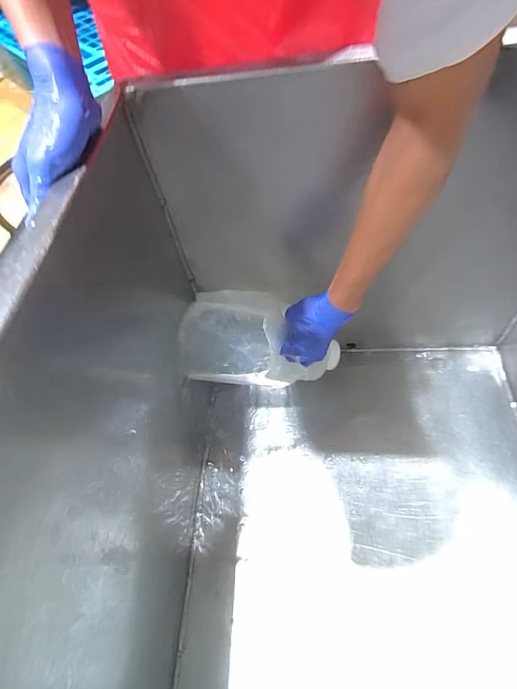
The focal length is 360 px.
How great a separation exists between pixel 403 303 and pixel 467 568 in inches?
18.69

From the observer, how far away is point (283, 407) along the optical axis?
0.746 meters

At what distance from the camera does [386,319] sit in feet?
2.543

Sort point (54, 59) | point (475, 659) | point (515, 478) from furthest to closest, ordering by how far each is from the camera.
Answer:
point (515, 478) → point (475, 659) → point (54, 59)

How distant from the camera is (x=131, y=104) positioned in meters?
0.417

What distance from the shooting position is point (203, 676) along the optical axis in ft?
1.759

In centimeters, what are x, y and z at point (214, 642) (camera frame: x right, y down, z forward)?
(-6.7, 45.6, 55.8)

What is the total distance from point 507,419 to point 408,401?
6.97 inches

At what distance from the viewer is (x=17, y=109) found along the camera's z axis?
131.5 cm

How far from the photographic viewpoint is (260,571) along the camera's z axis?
0.613 metres

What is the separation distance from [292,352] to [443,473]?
0.356 meters

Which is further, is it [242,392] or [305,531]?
[242,392]

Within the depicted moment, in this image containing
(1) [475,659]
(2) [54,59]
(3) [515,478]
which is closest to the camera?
(2) [54,59]

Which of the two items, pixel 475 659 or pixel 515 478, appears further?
pixel 515 478

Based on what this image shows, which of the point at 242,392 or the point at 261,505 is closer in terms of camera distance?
the point at 261,505

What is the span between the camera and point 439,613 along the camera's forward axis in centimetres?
54.8

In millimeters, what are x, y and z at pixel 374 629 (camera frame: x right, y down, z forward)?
(176, 436, 557)

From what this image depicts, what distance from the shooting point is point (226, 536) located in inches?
25.18

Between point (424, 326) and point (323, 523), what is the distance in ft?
1.426

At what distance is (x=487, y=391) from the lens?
716mm

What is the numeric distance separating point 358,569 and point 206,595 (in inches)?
9.86

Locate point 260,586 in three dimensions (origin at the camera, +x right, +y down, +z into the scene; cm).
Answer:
(0.3, 39.9, 60.2)

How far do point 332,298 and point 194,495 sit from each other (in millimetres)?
440
